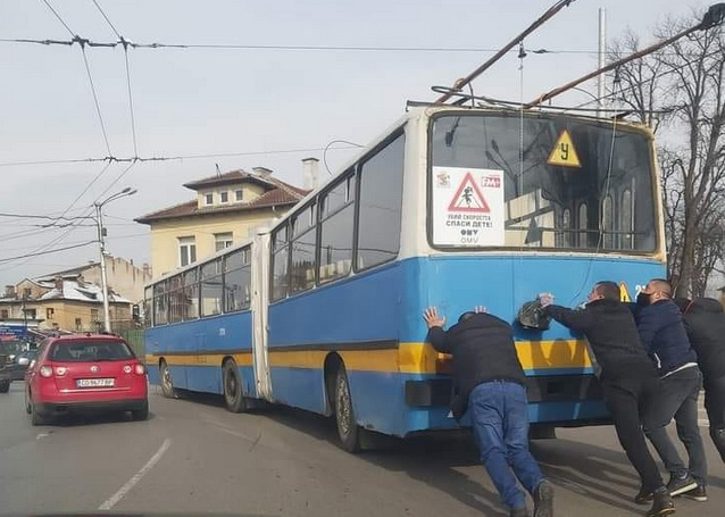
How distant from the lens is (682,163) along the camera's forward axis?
31.8m

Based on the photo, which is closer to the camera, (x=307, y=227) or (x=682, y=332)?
(x=682, y=332)

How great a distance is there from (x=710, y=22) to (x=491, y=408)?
579cm

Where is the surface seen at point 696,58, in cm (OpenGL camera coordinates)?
(1245, 747, -2998)

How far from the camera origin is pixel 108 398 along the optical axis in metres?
13.1

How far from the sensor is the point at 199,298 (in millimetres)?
17359

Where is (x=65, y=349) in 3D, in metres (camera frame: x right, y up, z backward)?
(-4.91, -1.50, -13.27)

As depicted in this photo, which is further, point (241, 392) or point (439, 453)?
point (241, 392)

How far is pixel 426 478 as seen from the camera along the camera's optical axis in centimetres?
775

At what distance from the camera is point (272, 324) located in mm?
12156

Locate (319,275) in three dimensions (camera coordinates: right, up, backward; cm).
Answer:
(-52, -21, -976)

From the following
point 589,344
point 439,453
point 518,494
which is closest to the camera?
point 518,494

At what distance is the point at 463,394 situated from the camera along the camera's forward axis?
611cm

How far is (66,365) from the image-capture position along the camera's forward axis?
13000 mm

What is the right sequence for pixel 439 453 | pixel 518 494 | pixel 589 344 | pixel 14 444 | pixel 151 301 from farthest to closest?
pixel 151 301, pixel 14 444, pixel 439 453, pixel 589 344, pixel 518 494

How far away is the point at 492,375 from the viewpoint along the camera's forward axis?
595cm

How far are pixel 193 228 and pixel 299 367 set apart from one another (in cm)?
4148

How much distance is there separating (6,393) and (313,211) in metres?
19.8

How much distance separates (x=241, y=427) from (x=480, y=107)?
23.7ft

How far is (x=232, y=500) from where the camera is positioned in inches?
275

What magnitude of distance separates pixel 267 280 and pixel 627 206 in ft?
21.0

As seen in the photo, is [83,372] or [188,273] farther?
[188,273]

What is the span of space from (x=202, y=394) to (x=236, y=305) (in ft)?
22.4
